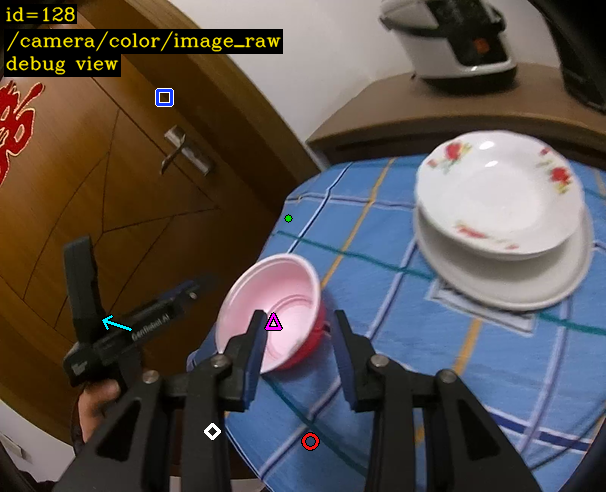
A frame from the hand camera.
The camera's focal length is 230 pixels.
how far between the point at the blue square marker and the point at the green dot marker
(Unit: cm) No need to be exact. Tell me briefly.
They're about 47 cm apart.
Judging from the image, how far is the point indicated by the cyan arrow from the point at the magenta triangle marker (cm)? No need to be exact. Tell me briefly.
The distance is about 16 cm.
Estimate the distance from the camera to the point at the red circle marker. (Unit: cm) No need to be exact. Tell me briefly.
Looks like 14 cm.
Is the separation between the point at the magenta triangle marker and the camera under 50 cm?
yes
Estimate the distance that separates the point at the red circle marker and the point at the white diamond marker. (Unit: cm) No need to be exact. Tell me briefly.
Approximately 14 cm.
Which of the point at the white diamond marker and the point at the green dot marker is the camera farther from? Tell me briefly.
I think the point at the green dot marker.
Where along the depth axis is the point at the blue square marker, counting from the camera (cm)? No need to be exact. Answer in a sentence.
The point at the blue square marker sits about 41 cm away.
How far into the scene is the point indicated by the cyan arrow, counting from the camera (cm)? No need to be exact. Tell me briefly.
13 cm from the camera.
